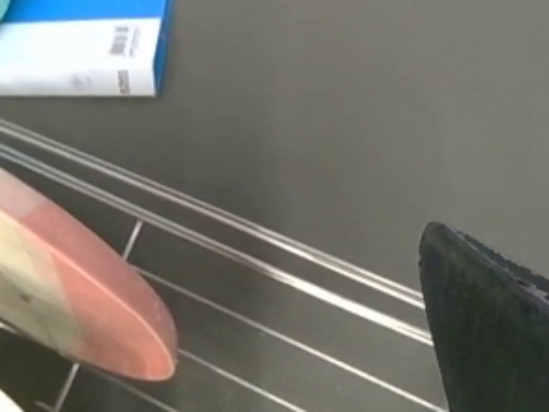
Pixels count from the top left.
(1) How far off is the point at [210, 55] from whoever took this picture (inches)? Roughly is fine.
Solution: Around 18 in
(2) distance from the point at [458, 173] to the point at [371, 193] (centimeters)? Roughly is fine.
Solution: Around 5 cm
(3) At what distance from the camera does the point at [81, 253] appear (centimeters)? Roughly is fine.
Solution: Around 25 cm
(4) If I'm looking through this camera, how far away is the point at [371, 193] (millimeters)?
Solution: Around 423 mm
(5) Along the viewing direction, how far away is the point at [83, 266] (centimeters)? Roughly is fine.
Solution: Around 25 cm
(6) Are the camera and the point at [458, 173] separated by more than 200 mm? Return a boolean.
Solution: True
